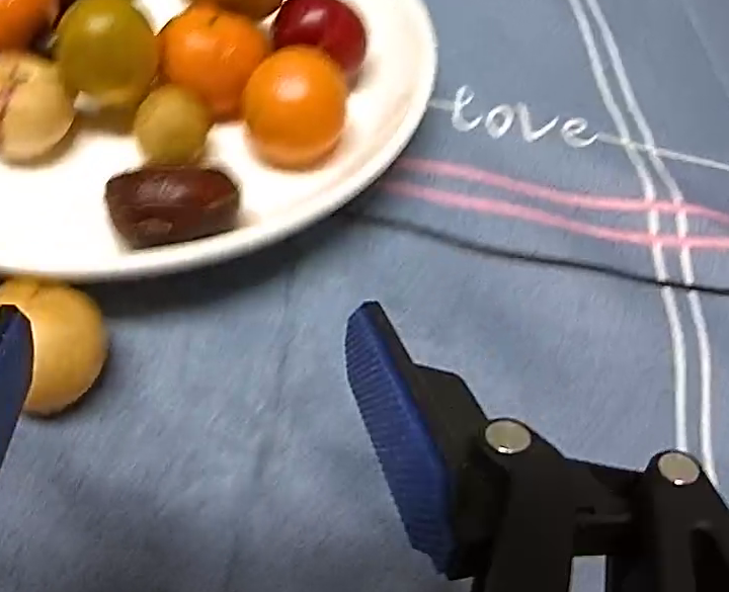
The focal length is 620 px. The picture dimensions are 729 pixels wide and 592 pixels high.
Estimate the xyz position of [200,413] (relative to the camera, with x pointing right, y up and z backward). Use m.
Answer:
(-0.045, -0.034, -0.172)

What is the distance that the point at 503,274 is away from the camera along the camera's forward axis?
0.216 m

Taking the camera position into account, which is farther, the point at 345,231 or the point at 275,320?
the point at 345,231

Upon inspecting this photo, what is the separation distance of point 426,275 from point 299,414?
0.064 meters

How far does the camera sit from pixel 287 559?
0.509ft

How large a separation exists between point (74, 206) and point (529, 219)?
0.165 meters

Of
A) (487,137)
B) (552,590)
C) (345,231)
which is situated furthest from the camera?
(487,137)

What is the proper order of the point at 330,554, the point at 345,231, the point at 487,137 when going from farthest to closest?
the point at 487,137, the point at 345,231, the point at 330,554

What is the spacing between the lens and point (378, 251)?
0.695 ft

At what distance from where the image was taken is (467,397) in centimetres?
9.8

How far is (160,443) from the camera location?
0.539ft

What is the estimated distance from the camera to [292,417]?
17.7 cm

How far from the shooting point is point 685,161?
26.0cm

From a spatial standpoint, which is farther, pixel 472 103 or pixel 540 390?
pixel 472 103

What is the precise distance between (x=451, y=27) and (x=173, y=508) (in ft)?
0.820

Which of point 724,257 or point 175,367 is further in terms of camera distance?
point 724,257

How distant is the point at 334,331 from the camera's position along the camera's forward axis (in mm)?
194

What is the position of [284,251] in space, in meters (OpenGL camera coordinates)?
(-0.027, 0.015, -0.205)

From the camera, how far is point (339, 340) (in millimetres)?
192

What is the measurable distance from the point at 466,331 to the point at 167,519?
10.6cm

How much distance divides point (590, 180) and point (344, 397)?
5.45 inches

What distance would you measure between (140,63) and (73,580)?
0.534ft

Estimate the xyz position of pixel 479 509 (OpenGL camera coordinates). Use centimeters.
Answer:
(1.6, -2.8, -7.8)
